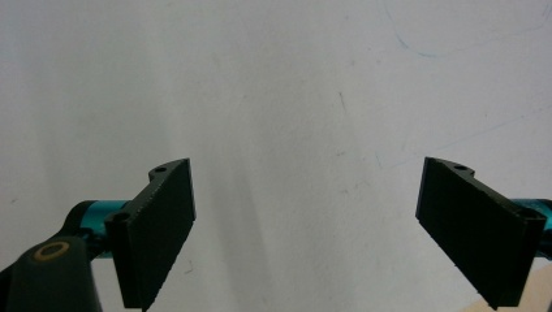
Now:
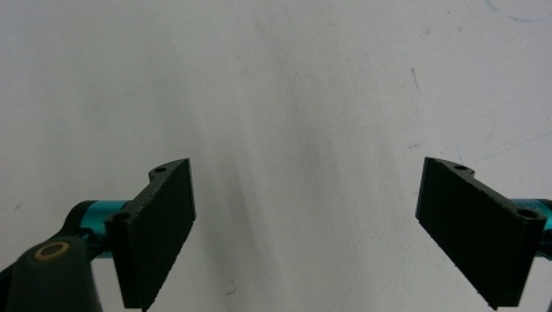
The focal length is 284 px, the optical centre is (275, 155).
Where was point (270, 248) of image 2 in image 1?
[221, 235]
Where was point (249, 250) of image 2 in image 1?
[204, 236]
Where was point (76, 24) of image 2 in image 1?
[67, 56]
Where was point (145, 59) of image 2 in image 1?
[122, 84]
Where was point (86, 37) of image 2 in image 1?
[75, 66]
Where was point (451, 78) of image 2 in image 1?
[371, 100]
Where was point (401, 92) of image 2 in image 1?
[331, 111]
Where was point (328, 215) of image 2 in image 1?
[270, 208]
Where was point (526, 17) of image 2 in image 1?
[431, 54]
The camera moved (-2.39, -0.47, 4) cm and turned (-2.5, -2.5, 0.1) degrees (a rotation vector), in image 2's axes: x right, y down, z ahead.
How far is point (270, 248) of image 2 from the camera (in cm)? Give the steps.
In image 1: (221, 235)
Lens distortion: small
Without the rotation = (221, 235) rotated by (2.5, 2.5, -0.1) degrees = (234, 221)
Shift in x = 234 − 270 = -36 px
Pixels from centre = 234 − 275 = -41 px
Depth = (focal length × move right − pixels from centre × move ahead) / shift = (284 × (-2.39) − (-41) × 4) / (-36) = (-678.76 − (-164)) / (-36) = -514.76 / (-36) = 14.3 cm
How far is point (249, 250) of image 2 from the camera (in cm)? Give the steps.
In image 1: (204, 236)
Lens distortion: small
Without the rotation = (204, 236) rotated by (2.5, 2.5, -0.1) degrees = (218, 222)
Shift in x = 218 − 249 = -31 px
Pixels from centre = 218 − 275 = -57 px
Depth = (focal length × move right − pixels from centre × move ahead) / shift = (284 × (-2.39) − (-57) × 4) / (-31) = (-678.76 − (-228)) / (-31) = -450.76 / (-31) = 14.5 cm
